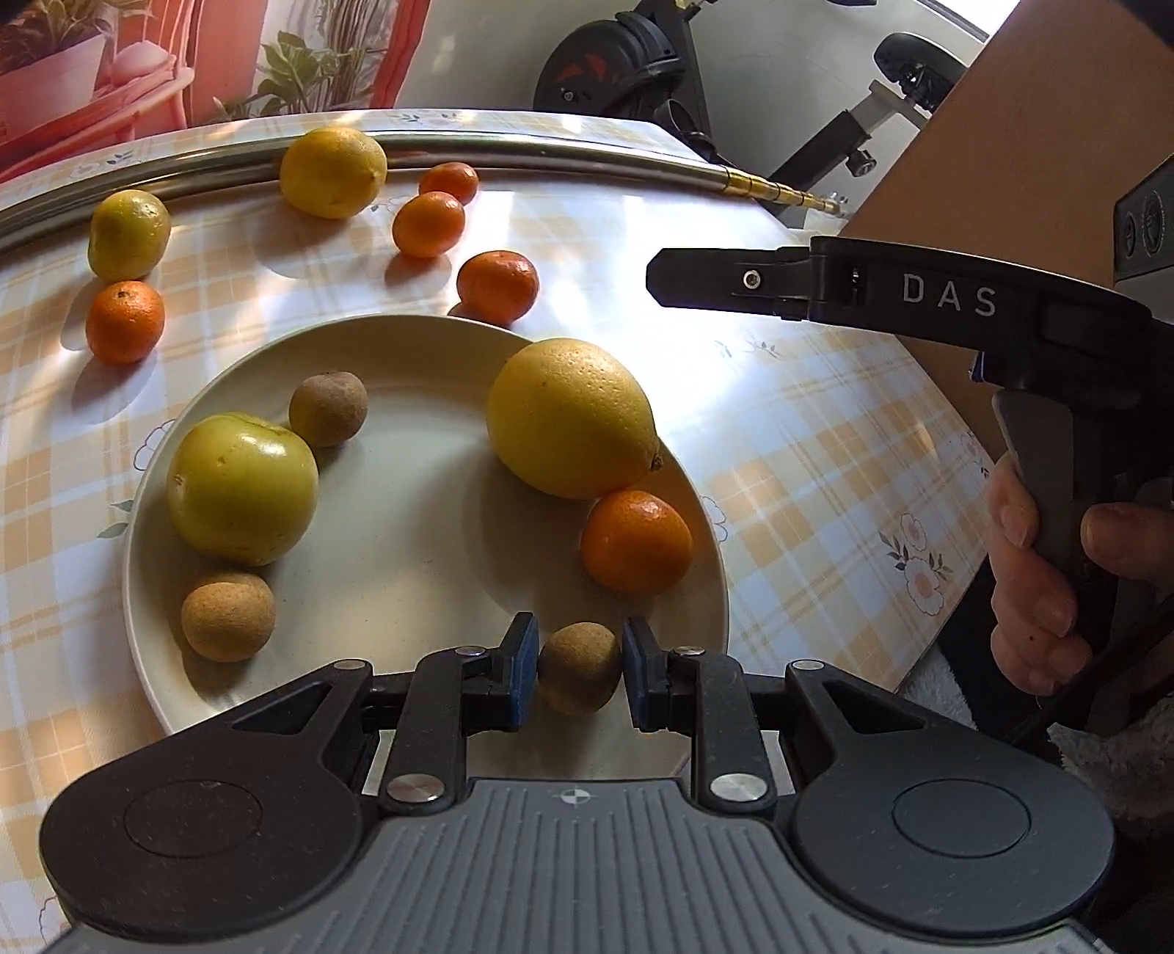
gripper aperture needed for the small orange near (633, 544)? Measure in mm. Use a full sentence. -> A grasp on the small orange near (633, 544) requires a jaw opening of about 38 mm.
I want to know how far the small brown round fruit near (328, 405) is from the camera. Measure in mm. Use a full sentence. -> From the lens, the small brown round fruit near (328, 405) is about 167 mm away.
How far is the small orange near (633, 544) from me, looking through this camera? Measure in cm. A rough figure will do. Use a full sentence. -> The small orange near (633, 544) appears at a camera distance of 18 cm.
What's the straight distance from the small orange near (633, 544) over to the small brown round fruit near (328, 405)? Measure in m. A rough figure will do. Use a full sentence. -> As the crow flies, the small orange near (633, 544) to the small brown round fruit near (328, 405) is 0.11 m.
